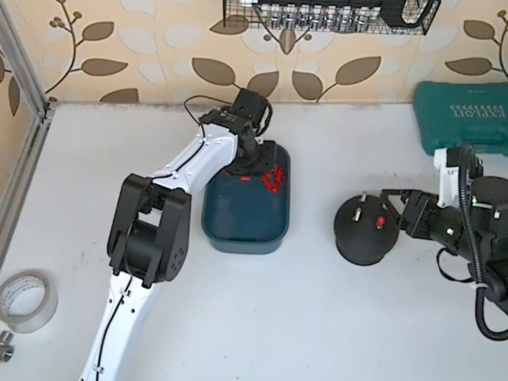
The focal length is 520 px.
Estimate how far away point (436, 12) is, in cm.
86.8
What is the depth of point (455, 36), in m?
1.120
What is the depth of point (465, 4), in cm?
105.7
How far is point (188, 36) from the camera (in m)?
1.118
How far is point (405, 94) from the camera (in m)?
1.241
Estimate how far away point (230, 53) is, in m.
1.152
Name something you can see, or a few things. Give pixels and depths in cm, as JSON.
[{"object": "black dome screw fixture", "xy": [359, 230], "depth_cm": 90.3}, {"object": "clear tape roll", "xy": [26, 300], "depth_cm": 92.4}, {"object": "green plastic tool case", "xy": [491, 118], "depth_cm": 113.7}]
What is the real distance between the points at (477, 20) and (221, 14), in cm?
57.9
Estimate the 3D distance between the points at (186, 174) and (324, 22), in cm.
39.4
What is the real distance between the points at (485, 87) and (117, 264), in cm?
93.4
